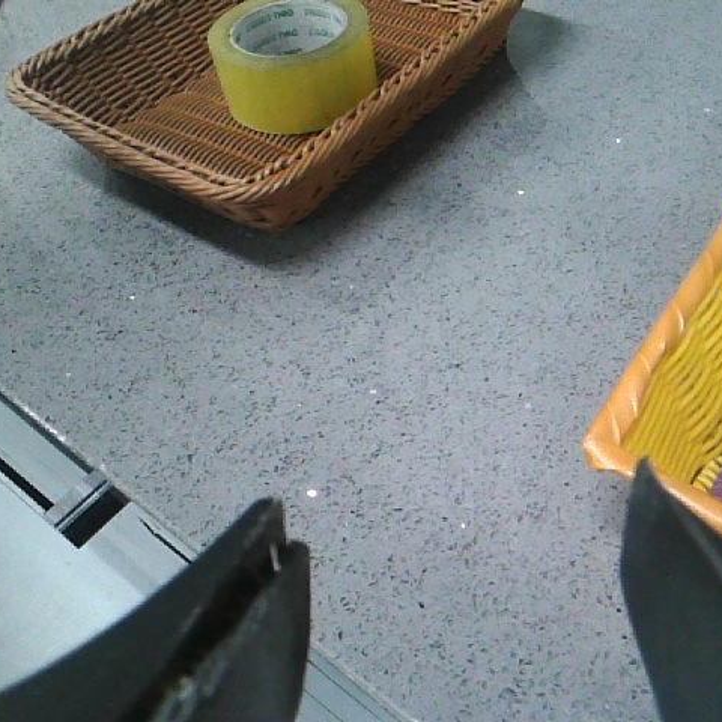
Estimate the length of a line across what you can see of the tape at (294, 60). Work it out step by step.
True size ~ 10.7 cm
Edges: (215, 66), (375, 66)
Size in pixels = 375 - 215 = 160 px
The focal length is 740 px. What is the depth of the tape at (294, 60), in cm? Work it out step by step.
Distance = focal length * true size / size in pixels = 740 * 10.7 / 160 = 49.5 cm
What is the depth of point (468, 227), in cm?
46.3
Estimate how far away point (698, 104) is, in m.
0.534
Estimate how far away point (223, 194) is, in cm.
39.7
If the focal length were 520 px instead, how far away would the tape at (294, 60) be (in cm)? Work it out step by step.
Distance = focal length * true size / size in pixels = 520 * 10.7 / 160 = 34.8 cm
